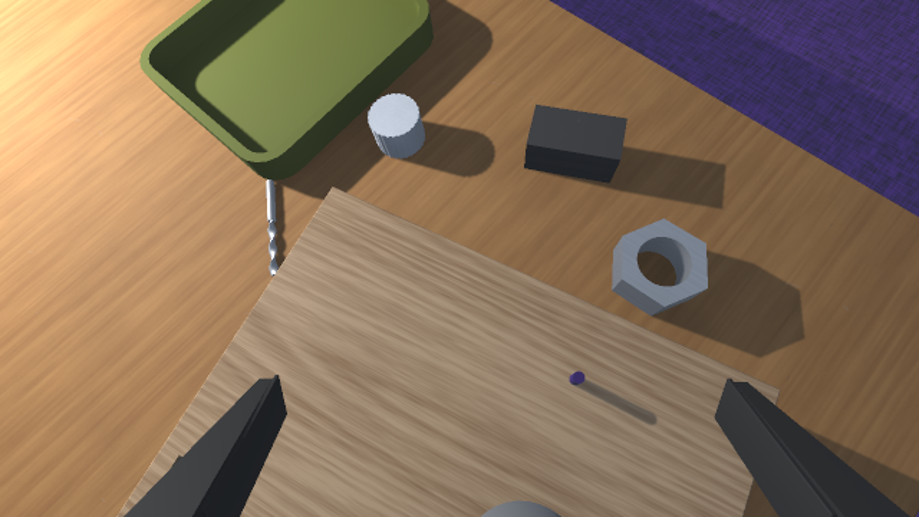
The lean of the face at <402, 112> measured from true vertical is 90°.
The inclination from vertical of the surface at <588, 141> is 90°.
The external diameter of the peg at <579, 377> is 4 mm.
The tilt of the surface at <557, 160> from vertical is 0°.
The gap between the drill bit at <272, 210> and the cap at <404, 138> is 65 mm.
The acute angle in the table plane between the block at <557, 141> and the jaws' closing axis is 14°.
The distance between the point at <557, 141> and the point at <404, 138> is 84 mm.
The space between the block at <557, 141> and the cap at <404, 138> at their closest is 62 mm.
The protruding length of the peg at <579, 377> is 10 mm.
